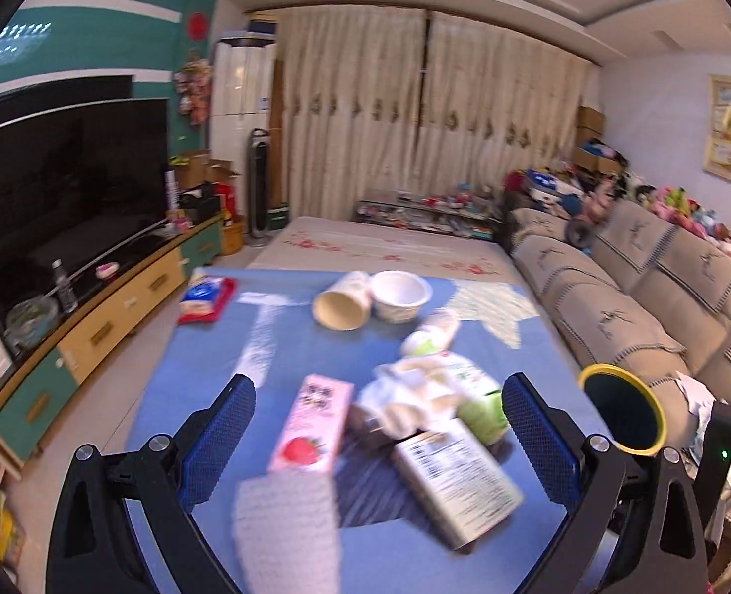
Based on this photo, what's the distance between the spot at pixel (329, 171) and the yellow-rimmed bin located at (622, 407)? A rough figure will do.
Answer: ~9 feet
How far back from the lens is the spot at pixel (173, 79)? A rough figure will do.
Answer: ~5 feet
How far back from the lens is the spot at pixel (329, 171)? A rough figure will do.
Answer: ~9 feet
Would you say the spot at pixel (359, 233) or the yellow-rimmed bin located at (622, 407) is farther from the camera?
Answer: The spot at pixel (359, 233)
